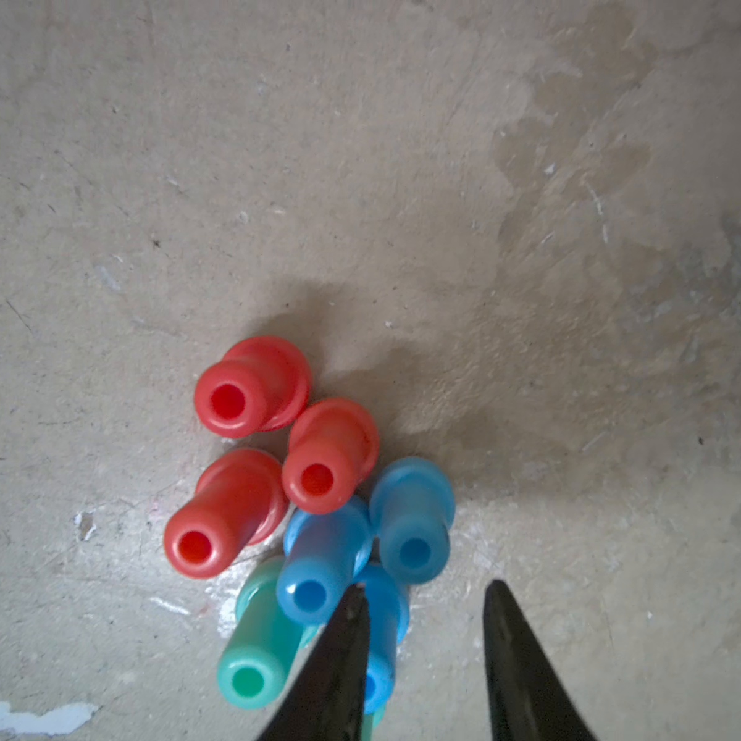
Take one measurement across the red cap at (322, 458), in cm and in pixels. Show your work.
Real span: about 3.2 cm
Edge pixels: (290, 498), (364, 408)
Apparent span = sqrt((364 - 290)^2 + (498 - 408)^2) = 117 px
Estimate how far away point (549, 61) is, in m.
0.126
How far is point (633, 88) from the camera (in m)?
0.128
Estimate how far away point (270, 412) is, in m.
0.102
